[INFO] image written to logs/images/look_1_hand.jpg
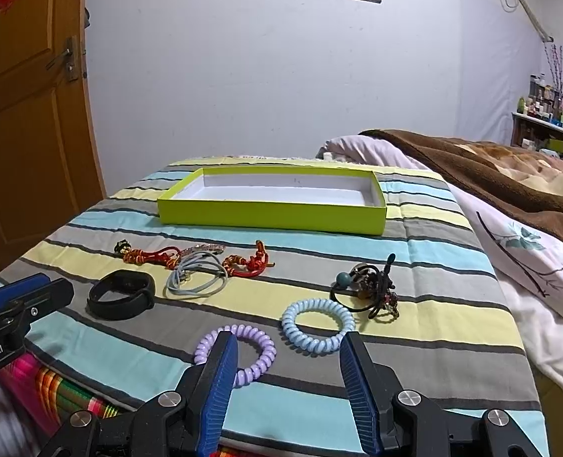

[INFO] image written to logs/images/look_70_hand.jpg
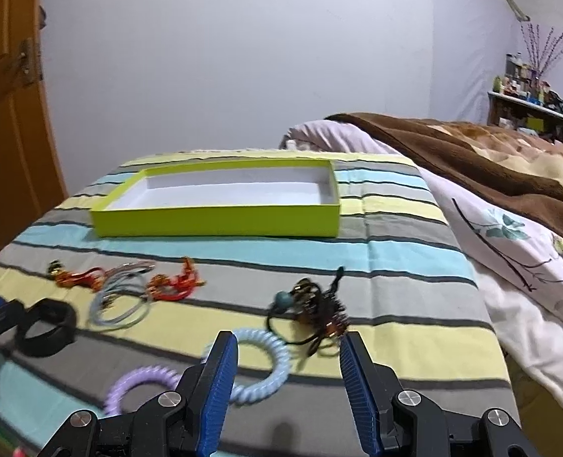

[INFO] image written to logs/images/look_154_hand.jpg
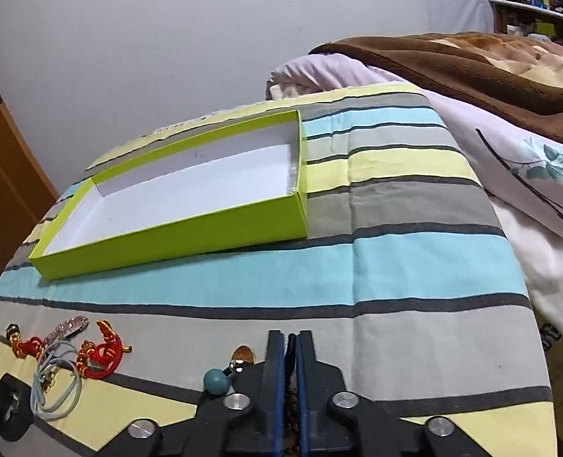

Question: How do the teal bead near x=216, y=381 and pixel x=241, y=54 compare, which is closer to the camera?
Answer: The teal bead near x=216, y=381.

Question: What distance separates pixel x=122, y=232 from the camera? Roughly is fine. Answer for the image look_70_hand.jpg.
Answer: Approximately 31 cm.

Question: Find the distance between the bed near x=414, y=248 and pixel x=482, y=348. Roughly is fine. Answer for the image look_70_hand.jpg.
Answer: Approximately 12 cm.

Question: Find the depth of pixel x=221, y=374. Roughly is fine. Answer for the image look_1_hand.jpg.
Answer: Approximately 9 cm.

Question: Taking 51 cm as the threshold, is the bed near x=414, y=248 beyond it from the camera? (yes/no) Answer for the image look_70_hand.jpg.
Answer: No.

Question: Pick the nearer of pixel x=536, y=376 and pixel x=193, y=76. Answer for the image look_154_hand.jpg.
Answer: Pixel x=536, y=376.

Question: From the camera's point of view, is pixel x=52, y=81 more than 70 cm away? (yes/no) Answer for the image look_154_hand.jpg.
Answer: Yes.

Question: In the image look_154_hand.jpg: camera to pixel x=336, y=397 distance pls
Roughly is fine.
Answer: Approximately 7 cm.

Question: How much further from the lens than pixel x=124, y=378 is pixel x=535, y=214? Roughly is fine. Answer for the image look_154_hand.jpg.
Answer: Approximately 12 cm.

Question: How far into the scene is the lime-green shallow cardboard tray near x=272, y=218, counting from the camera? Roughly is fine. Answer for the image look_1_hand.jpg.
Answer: Approximately 35 cm.

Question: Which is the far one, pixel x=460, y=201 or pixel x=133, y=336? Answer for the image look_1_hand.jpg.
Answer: Pixel x=460, y=201.

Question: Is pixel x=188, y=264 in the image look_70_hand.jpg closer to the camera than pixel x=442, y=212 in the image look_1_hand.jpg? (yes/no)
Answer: Yes.

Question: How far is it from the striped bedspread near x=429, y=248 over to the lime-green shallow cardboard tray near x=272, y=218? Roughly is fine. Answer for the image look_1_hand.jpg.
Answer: Approximately 18 cm.

